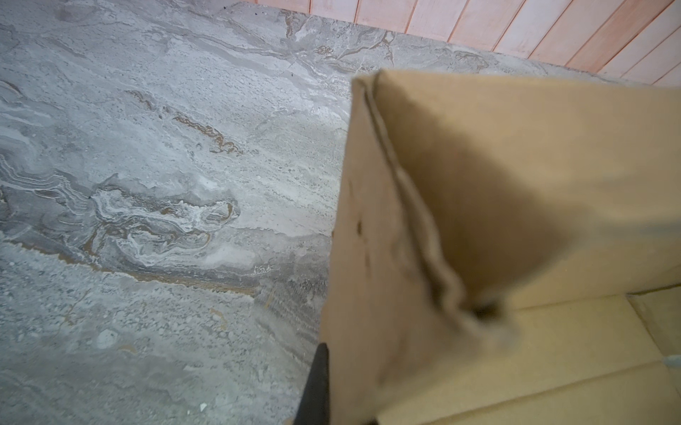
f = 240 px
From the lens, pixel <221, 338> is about 15.5 centimeters away.
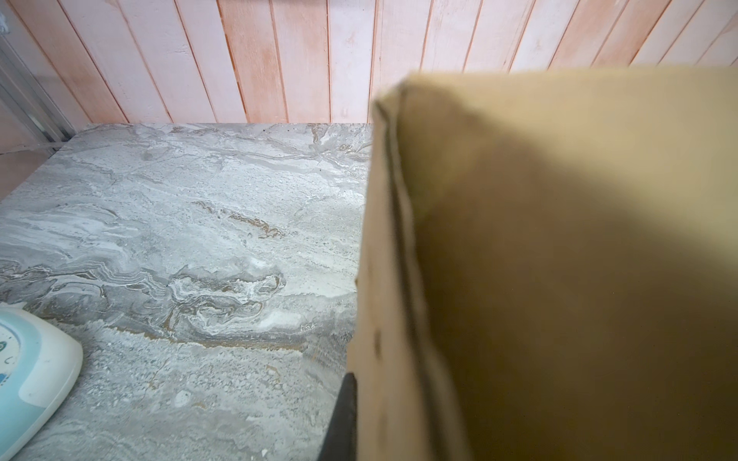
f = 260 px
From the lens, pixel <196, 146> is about 37.6 centimeters away.
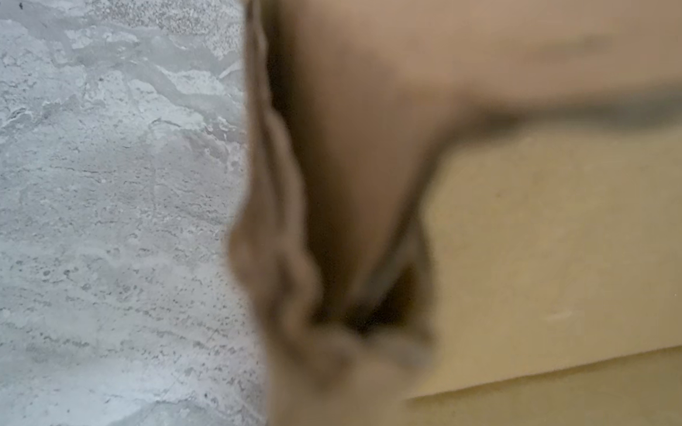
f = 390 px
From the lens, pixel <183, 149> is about 17.3 centimeters away.
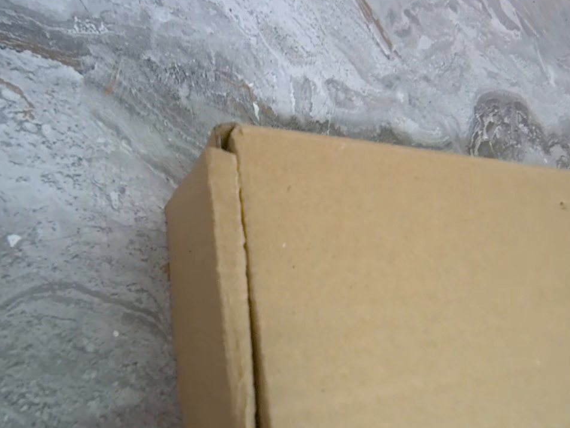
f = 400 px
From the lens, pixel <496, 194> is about 17.9 centimeters away.
